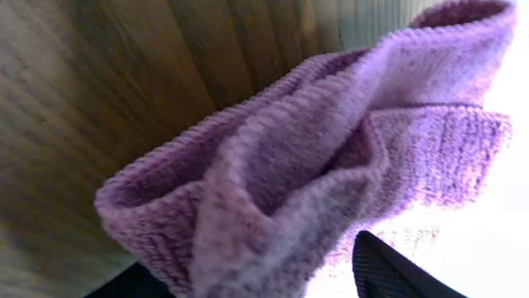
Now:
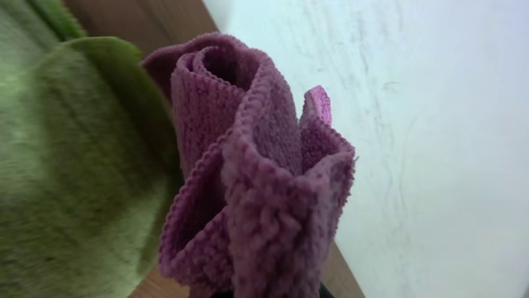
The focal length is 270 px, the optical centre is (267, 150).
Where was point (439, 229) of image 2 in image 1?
out of view
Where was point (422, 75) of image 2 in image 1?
out of view
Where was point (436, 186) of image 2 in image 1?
out of view
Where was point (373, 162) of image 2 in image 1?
out of view
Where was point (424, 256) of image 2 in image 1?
out of view
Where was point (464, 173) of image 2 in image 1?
out of view
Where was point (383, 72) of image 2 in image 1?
out of view
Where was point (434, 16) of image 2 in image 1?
out of view
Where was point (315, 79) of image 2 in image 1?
out of view
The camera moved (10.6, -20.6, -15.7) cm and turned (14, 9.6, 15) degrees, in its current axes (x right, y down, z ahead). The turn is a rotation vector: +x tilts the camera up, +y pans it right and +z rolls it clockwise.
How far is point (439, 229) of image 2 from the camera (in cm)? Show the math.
Same point in image 1: out of view, so can't triangulate
Depth ≈ 53.0 cm
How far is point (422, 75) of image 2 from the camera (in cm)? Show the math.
Same point in image 1: out of view, so can't triangulate
Depth ≈ 31.6 cm
